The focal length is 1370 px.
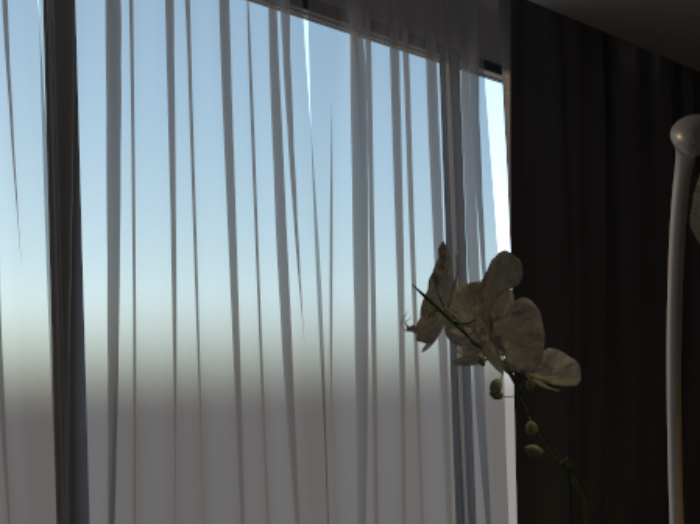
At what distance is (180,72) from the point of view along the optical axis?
4.17 metres

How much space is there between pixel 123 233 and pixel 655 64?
2767 mm

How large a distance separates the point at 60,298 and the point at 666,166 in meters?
2.97

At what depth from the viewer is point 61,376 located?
145 inches

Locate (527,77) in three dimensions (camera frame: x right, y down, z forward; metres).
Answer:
(0.66, -0.68, 5.09)

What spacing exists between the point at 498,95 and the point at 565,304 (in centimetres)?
110

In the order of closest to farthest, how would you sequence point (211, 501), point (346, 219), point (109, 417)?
point (109, 417) → point (211, 501) → point (346, 219)

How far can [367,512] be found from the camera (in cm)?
465

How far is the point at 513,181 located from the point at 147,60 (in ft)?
4.86

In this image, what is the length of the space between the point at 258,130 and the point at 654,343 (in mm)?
2154

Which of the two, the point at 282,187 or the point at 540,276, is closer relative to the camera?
the point at 282,187

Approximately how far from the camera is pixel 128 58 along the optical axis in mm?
3990

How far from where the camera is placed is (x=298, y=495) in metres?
4.32

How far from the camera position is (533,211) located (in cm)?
502

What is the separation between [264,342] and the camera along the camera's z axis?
14.3 ft

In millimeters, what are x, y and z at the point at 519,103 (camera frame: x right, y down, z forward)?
(624, -576, 5034)

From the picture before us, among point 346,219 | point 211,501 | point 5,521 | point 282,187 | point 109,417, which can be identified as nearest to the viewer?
point 5,521

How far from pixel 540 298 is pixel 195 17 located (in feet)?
5.26

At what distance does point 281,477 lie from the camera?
431cm

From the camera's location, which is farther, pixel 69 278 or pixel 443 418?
pixel 443 418

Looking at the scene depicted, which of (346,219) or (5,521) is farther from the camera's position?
(346,219)

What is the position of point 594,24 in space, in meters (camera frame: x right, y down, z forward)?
(0.91, -0.88, 5.10)

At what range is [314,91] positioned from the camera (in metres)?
4.64
